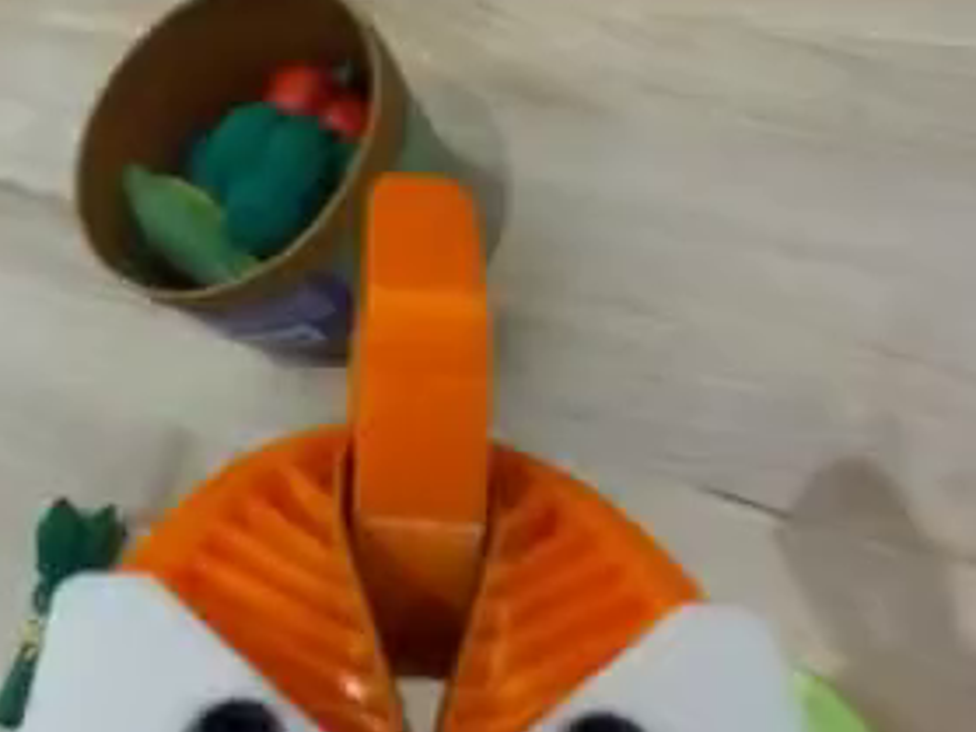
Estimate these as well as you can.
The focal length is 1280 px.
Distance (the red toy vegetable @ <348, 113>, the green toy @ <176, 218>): 3.2 inches
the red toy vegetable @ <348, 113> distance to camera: 20.1 inches
